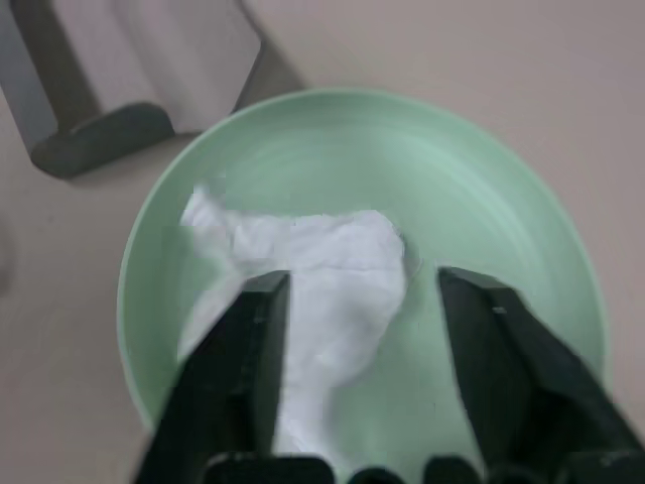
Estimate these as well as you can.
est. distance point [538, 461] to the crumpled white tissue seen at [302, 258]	11.4 cm
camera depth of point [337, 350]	16.0 cm
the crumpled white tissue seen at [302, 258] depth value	17.0 cm
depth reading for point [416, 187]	20.9 cm
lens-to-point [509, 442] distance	7.4 cm
